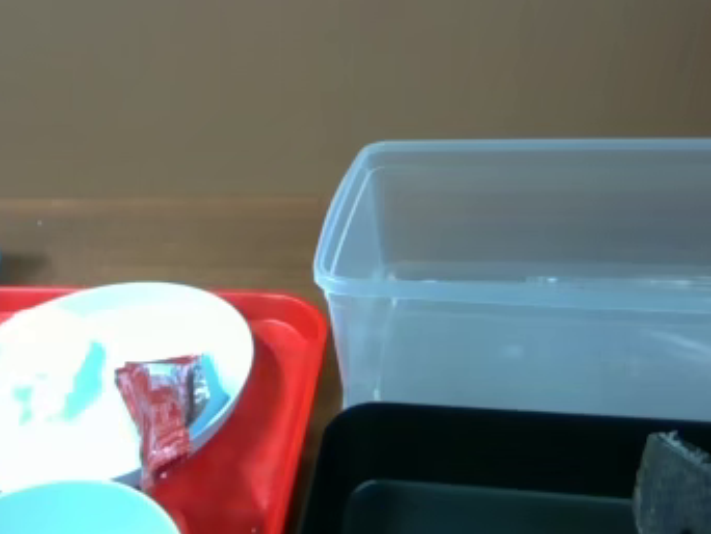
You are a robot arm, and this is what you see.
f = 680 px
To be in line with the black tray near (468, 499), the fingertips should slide seventy-two millimetres to the right.
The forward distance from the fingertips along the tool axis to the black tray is one hundred fifty-seven millimetres.
